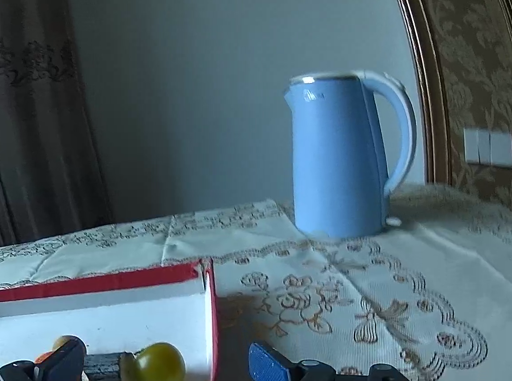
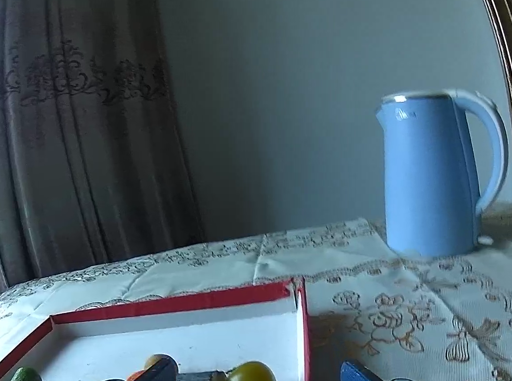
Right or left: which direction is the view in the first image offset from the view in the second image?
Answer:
Right.
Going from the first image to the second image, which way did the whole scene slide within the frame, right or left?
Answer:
Right.
